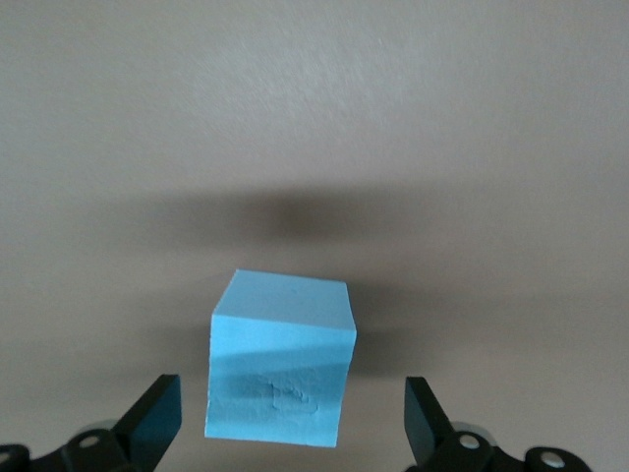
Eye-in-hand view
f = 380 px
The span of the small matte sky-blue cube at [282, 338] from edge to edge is 2 in.
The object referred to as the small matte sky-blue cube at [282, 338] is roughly 3 in long.
